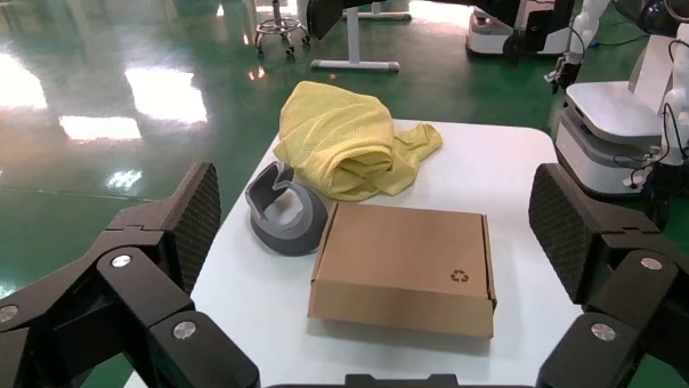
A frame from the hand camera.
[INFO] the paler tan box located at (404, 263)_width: 233 mm
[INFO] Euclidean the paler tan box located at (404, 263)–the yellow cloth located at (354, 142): 312 mm
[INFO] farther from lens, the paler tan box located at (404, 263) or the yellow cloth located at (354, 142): the yellow cloth
